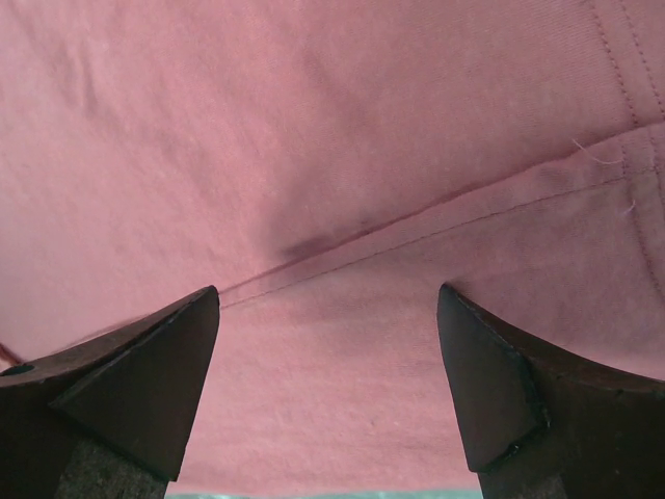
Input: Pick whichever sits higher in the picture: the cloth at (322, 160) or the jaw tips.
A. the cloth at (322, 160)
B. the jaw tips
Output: A.
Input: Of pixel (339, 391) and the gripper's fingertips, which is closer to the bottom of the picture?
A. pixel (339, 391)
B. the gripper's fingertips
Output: A.
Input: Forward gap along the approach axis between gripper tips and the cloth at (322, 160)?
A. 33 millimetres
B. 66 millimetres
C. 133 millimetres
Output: A.
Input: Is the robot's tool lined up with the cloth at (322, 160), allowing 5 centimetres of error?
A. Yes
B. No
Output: A.
